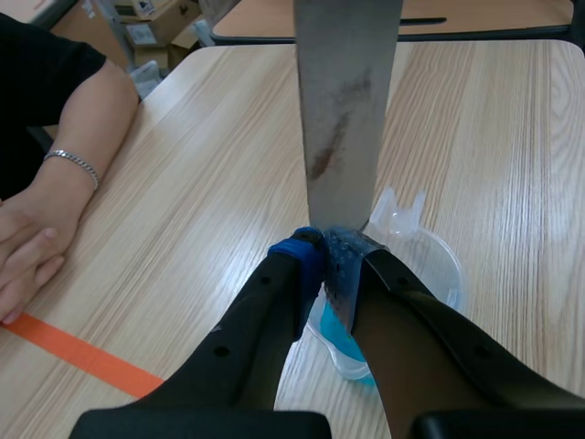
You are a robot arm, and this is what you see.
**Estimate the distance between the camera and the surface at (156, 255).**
I'd estimate 36.6 centimetres.

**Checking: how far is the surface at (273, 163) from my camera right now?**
41.6 centimetres.

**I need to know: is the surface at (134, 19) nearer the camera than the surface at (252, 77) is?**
No

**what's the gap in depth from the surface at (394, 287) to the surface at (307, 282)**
About 2.2 centimetres further away.

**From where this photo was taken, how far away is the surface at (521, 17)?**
It's about 50.1 centimetres away.

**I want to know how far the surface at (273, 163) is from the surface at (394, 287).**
~34.7 centimetres

